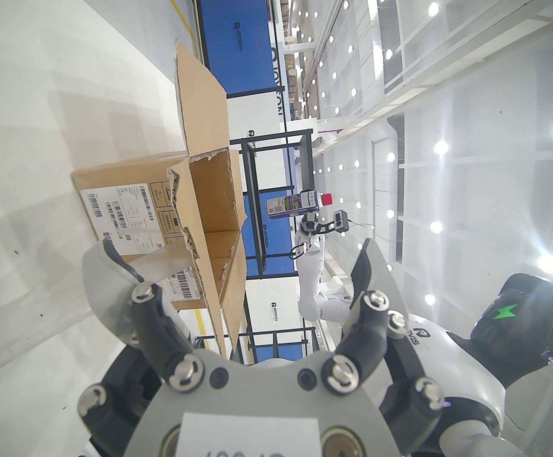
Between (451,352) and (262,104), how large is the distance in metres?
3.368

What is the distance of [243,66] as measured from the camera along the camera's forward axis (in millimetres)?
2865

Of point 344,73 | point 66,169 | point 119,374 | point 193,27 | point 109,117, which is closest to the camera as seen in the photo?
point 119,374

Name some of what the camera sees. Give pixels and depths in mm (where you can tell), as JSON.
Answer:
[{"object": "box", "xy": [190, 216]}, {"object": "distant can", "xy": [293, 203], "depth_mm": 603}]

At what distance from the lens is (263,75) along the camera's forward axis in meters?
2.882

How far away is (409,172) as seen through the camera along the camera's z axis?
4.511 metres

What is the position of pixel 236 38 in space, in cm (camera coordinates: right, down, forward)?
(-39.8, -273.8, 278.2)

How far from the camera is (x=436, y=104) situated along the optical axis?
381.4cm

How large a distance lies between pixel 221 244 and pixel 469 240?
4875 mm

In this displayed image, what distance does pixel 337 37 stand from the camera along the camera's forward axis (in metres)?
5.161

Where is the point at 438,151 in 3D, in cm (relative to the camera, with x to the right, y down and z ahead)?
(343.1, -159.0, 387.6)

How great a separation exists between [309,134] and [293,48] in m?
6.595

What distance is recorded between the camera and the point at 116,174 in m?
0.249

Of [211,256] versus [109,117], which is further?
[211,256]

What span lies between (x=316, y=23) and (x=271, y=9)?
12.717 ft

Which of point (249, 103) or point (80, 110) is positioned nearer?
point (80, 110)

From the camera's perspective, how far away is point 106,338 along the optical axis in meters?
0.284

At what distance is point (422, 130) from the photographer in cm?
411.9
